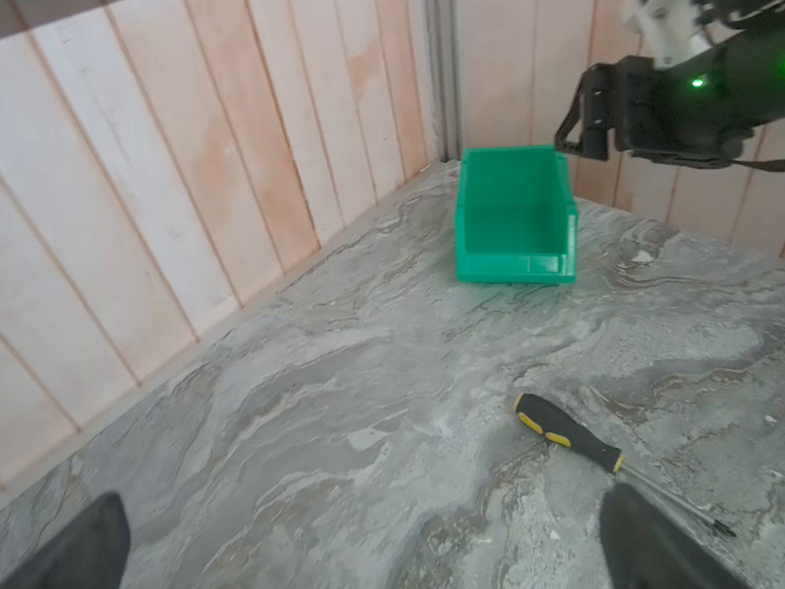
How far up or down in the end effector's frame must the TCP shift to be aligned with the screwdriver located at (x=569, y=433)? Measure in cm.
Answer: Down by 21.3 centimetres
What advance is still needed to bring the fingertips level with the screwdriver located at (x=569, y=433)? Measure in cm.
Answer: 20.9 centimetres
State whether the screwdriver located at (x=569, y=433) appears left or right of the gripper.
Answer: Right
